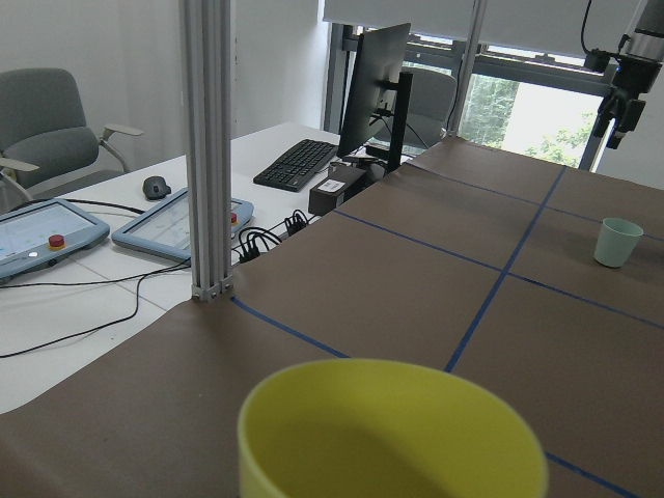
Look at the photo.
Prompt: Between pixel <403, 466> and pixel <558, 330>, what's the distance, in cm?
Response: 71.3

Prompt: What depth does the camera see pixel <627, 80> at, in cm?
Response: 87.7

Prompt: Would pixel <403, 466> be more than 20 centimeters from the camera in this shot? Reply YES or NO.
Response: NO

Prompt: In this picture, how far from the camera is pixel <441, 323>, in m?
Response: 0.778

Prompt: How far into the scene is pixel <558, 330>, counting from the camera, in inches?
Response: 31.2

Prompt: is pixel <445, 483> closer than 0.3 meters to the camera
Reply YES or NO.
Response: YES

